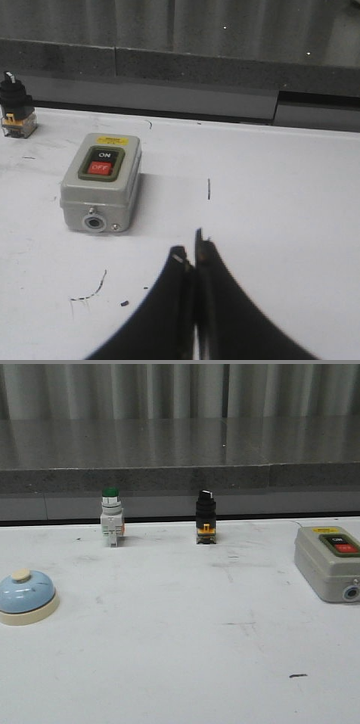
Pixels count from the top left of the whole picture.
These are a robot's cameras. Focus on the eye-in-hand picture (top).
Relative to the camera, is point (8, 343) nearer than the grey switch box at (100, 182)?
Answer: Yep
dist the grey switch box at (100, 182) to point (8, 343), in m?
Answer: It's about 0.130 m.
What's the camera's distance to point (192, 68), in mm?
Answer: Approximately 485 mm.
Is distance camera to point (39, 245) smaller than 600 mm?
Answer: Yep
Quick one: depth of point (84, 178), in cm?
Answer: Around 31.3 cm.
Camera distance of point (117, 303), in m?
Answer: Somewhere near 0.278 m.
